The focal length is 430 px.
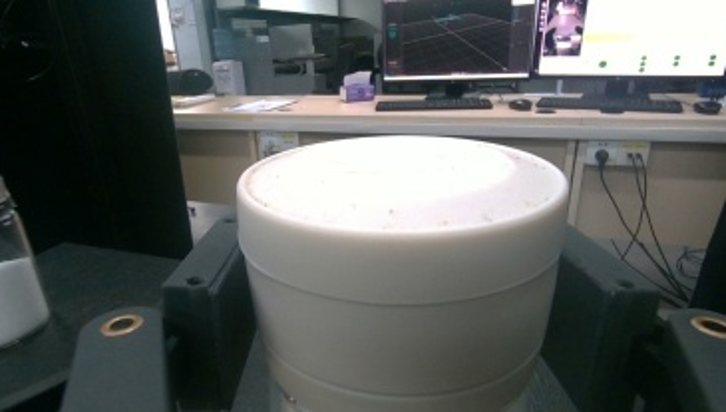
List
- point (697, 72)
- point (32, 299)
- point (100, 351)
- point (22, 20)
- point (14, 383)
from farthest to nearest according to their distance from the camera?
point (697, 72)
point (22, 20)
point (32, 299)
point (14, 383)
point (100, 351)

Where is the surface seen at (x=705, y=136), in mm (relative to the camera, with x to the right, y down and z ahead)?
(963, -196, 1250)

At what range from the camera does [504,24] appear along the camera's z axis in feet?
5.407

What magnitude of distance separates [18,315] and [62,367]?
0.052 m

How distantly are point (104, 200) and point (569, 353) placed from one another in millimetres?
1724

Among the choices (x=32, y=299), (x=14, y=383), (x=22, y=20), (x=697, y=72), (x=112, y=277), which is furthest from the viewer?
(x=697, y=72)

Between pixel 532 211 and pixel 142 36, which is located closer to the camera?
pixel 532 211

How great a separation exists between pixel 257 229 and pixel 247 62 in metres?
5.913

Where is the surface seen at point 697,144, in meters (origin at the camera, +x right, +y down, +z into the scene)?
(0.965, -0.178, 1.281)

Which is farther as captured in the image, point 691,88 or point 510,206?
point 691,88

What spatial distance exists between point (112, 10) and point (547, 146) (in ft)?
4.694

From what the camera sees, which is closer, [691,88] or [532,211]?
[532,211]

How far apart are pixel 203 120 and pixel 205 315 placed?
1.861 meters

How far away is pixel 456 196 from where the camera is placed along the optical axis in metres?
0.067

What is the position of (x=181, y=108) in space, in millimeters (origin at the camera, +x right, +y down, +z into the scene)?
(-818, -440, 1927)

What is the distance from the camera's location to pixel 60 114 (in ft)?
4.607

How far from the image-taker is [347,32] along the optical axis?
4986 mm

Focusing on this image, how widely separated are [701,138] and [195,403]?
1553 millimetres

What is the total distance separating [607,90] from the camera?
1.595 m

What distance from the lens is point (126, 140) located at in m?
1.477

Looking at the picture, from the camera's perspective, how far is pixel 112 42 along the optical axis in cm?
134.9

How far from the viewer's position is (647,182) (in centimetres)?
135.8

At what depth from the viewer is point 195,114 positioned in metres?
1.784
